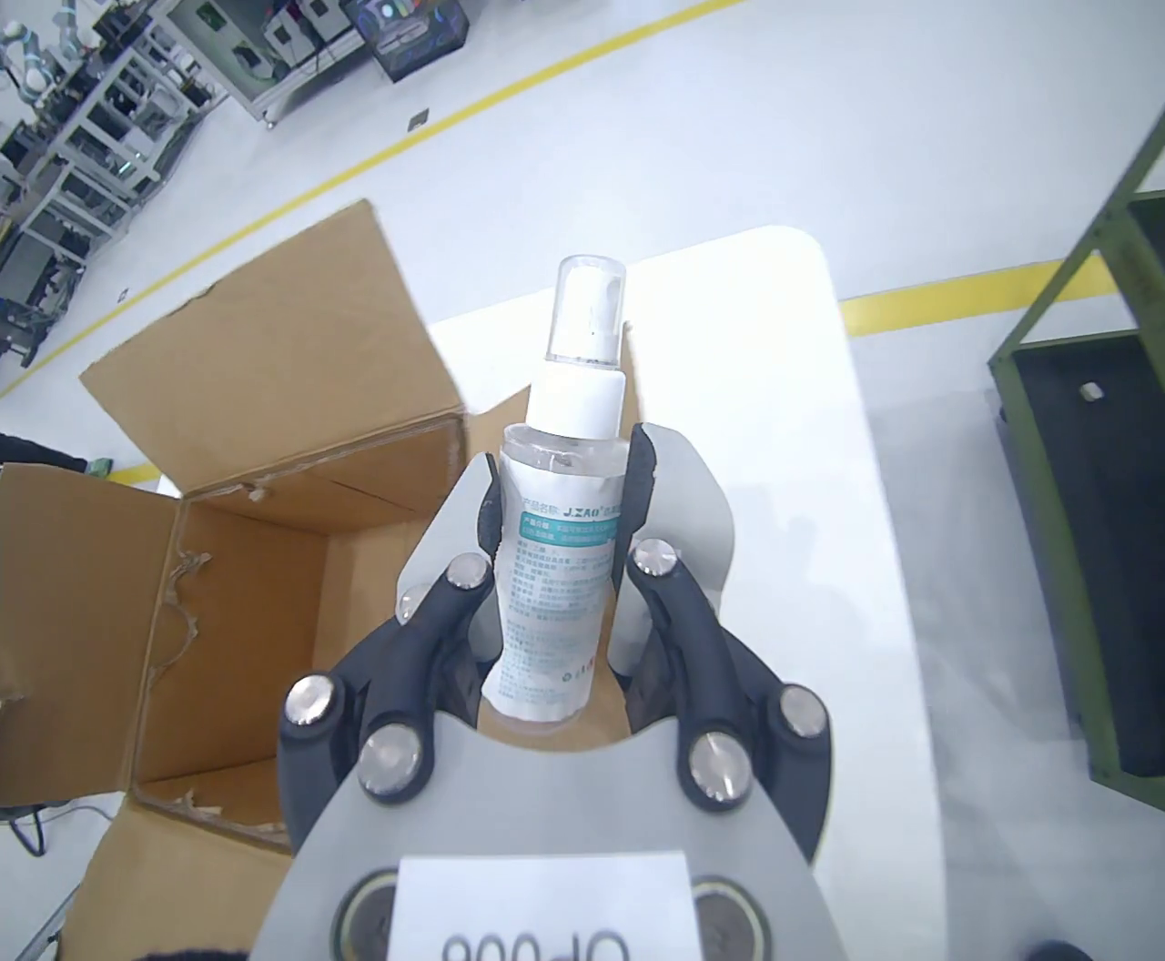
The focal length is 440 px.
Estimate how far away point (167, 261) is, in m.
2.73
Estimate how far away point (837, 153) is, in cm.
107.5
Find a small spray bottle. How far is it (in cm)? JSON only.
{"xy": [564, 461], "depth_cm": 11.7}
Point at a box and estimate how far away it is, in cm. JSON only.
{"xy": [297, 399], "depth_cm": 28.7}
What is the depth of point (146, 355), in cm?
29.9
